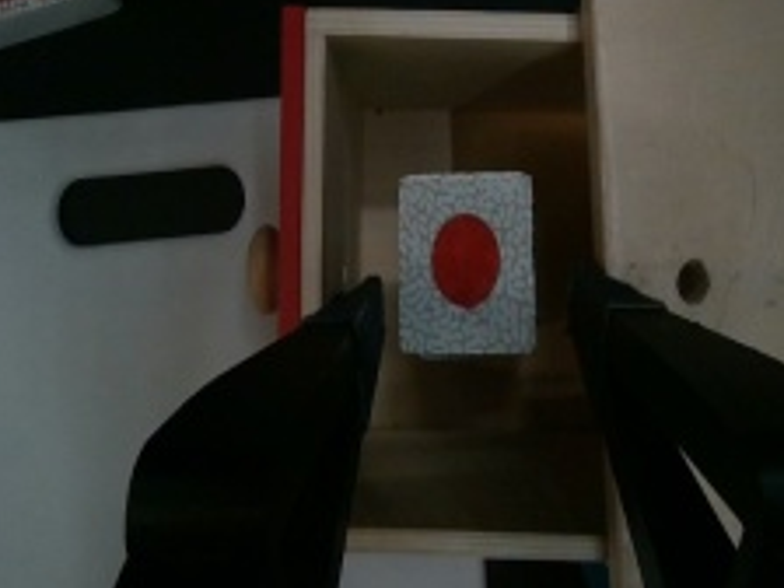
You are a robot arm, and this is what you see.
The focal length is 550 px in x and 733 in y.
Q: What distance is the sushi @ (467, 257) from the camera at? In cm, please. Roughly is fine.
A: 16 centimeters.
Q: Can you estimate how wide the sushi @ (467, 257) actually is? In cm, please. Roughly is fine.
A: 4 centimeters.
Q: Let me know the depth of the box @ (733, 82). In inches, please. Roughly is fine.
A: 6 inches.
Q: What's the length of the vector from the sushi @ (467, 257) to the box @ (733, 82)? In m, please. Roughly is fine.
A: 0.08 meters.
